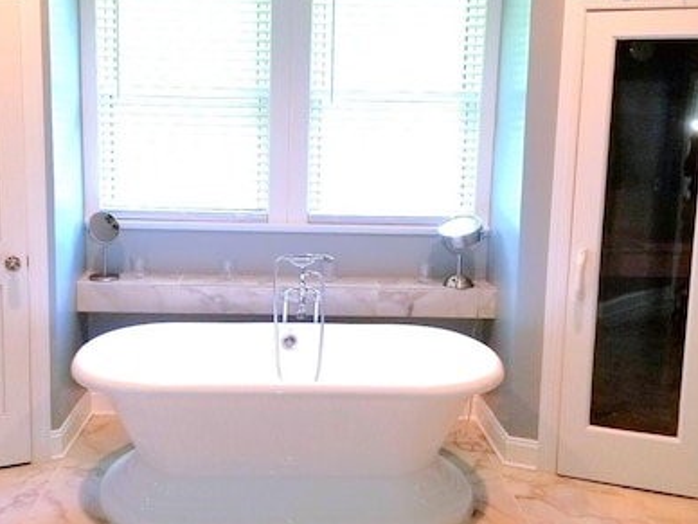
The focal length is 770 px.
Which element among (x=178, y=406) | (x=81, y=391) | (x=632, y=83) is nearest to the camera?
(x=178, y=406)

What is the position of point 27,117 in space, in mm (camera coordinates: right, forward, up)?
(-1317, 3099, 590)

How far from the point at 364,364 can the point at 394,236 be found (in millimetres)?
768

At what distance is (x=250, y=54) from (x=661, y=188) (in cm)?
197

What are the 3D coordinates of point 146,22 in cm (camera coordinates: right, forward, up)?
(-99, 370, 116)

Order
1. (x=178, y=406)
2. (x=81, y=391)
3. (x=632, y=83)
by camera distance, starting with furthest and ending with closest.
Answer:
(x=81, y=391) > (x=632, y=83) > (x=178, y=406)

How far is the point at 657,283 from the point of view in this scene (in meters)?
3.26

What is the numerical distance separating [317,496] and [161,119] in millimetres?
1995

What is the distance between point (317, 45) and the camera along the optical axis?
12.4 ft

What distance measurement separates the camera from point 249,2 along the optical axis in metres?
3.72

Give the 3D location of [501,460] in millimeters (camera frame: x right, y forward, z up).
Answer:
(685, 3514, -895)

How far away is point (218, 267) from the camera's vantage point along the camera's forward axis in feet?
12.7

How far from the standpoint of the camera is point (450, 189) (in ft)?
12.8

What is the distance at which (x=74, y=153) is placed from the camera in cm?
361

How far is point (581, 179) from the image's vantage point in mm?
3199

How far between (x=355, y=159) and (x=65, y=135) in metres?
1.39

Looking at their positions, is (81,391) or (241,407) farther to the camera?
(81,391)

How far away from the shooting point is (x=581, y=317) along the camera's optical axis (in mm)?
3289

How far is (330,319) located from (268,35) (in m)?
1.42

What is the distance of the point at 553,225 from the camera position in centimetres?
325

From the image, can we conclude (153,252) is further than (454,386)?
Yes

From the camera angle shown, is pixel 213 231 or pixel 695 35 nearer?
pixel 695 35

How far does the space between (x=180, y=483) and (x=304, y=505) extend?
0.47 m
